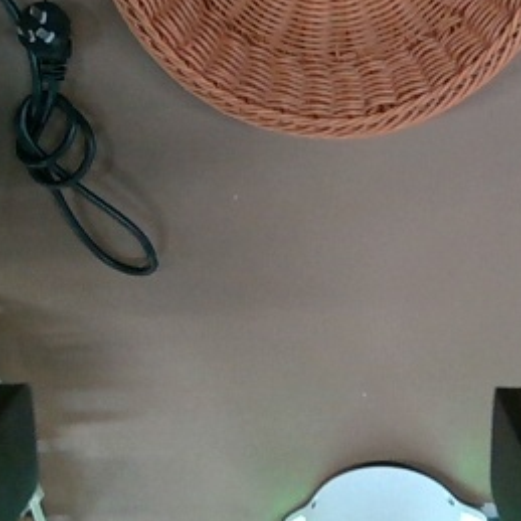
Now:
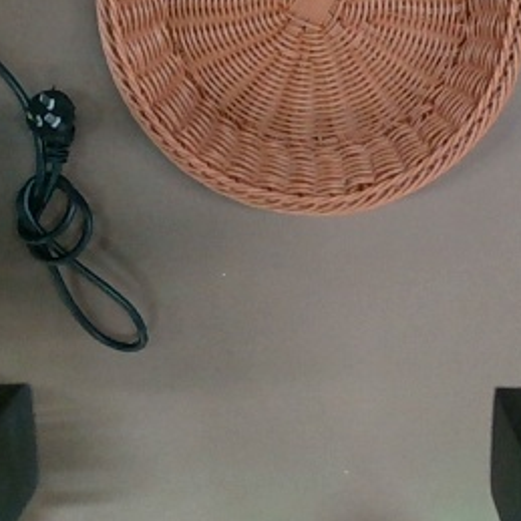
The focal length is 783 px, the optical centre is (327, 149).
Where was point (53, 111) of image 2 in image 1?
[45, 26]
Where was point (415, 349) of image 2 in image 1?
[437, 274]
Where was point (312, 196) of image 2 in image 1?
[329, 118]
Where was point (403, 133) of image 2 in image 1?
[428, 48]
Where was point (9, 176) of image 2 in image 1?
[4, 93]
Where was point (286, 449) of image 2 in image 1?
[303, 372]
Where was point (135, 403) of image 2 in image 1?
[148, 326]
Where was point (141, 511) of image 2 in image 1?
[158, 430]
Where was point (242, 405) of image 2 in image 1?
[257, 329]
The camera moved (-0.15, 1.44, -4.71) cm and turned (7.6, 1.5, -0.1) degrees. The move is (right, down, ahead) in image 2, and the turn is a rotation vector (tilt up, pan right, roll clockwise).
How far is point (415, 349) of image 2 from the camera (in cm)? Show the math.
Match in image 1: (437, 274)
Lens distortion: small
With the camera's turn undone = (437, 274) rotated by (-7.6, -1.5, 0.1) degrees = (419, 383)
Parallax in y = 383 - 349 = 34 px
Pixels from centre = 383 - 149 = 234 px
Depth = (focal length × move down - pixels from centre × move ahead) / parallax = (783 × 1.44 - 234 × (-4.71)) / 34 = (1127.52 - (-1102.14)) / 34 = 2229.66 / 34 = 65.6 cm
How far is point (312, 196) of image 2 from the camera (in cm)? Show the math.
Match in image 1: (329, 118)
Lens distortion: small
With the camera's turn undone = (329, 118) rotated by (-7.6, -1.5, 0.1) degrees = (308, 222)
Parallax in y = 222 - 196 = 26 px
Pixels from centre = 222 - 149 = 73 px
Depth = (focal length × move down - pixels from centre × move ahead) / parallax = (783 × 1.44 - 73 × (-4.71)) / 26 = (1127.52 - (-343.83)) / 26 = 1471.35 / 26 = 56.6 cm
